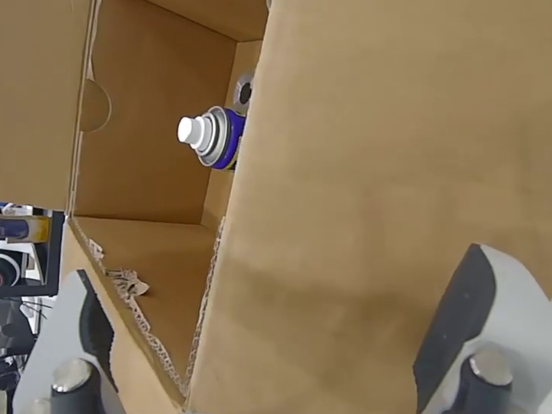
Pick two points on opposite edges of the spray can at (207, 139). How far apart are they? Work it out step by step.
Real size ≈ 4.1 cm
Endpoints: (202, 163), (215, 107)
Size in pixels = sqrt((215 - 202)^2 + (163 - 107)^2) = 57 px
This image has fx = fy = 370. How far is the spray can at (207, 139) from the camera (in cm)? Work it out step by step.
Distance = focal length * real size / size in pixels = 370 * 4.1 / 57 = 26.6 cm
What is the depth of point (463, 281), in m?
0.09
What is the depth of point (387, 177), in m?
0.13
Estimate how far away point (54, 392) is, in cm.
7.5
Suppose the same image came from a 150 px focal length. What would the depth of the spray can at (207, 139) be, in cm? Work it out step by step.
Distance = focal length * real size / size in pixels = 150 * 4.1 / 57 = 10.8 cm
